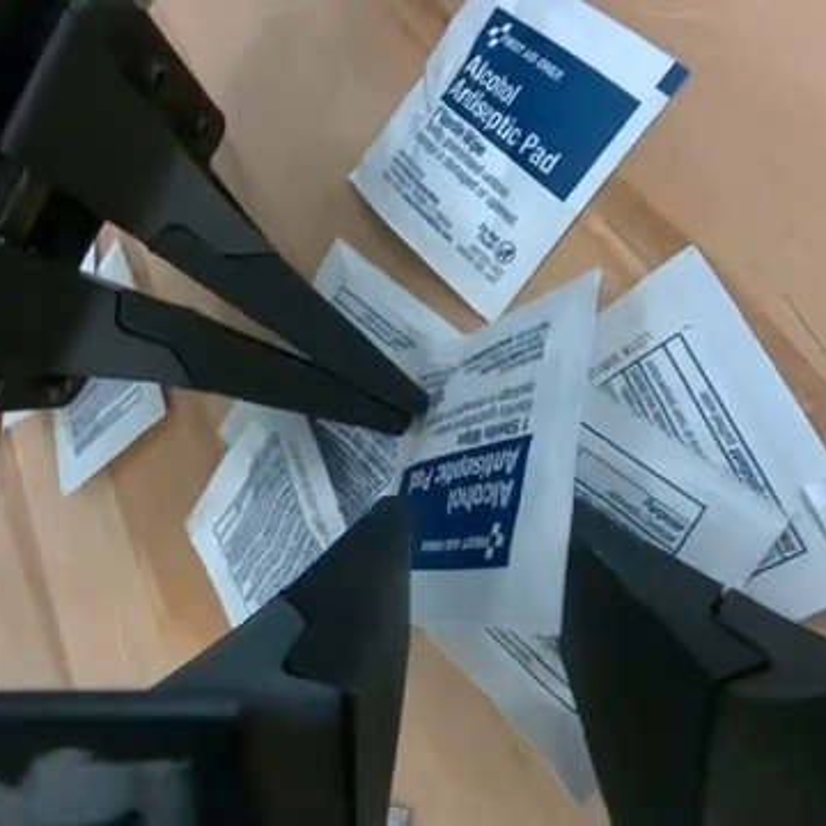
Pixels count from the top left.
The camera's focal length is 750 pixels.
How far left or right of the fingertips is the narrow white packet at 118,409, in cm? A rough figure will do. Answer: 9 cm to the left
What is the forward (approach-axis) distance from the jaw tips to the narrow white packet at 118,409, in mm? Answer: 82 mm
